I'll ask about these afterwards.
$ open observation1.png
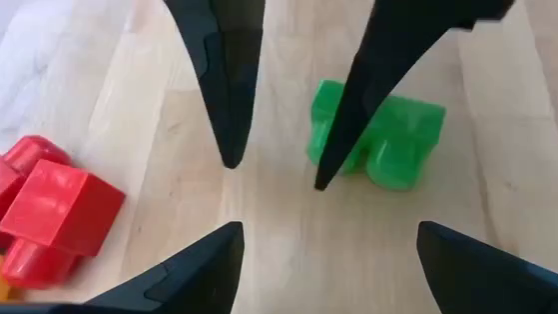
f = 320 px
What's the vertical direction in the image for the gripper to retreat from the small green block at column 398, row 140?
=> down
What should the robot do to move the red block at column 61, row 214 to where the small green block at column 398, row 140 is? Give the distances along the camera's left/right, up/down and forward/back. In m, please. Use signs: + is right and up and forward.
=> 0.155, 0.034, 0.006
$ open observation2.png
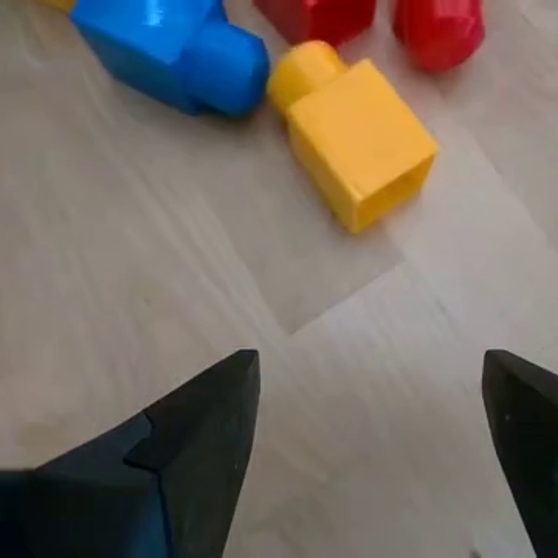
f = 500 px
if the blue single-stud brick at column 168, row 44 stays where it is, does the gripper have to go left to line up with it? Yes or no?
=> yes
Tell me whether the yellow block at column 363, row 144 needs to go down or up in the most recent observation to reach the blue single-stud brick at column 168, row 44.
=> up
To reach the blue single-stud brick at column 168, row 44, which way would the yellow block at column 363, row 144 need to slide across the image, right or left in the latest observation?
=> left
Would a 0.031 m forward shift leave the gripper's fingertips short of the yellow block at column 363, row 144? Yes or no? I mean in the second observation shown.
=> yes
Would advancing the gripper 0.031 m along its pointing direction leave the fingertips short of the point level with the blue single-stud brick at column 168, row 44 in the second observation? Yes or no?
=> yes
